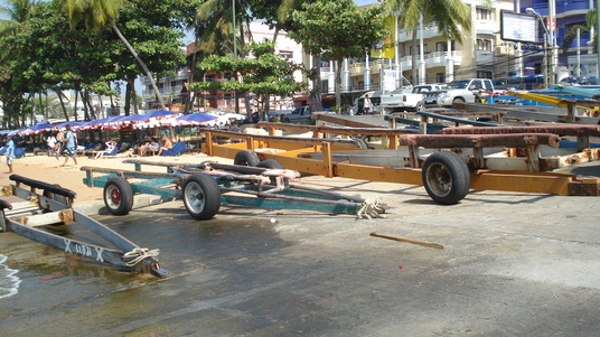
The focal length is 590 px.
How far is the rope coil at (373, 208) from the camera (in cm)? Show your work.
Edge pixels: (357, 211), (386, 211)
Physical size ≈ 38.6 cm
Size in the image = 386 − 357 = 29 px
Depth = focal length × physical size ÷ size in the image = 590 × 38.6 ÷ 29 = 785.3 cm
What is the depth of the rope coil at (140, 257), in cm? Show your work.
Edge pixels: (123, 261), (159, 250)
Physical size ≈ 39.2 cm
Size in the image = √((159 − 123)² + (261 − 250)²) = 38 px
Depth = focal length × physical size ÷ size in the image = 590 × 39.2 ÷ 38 = 608.6 cm
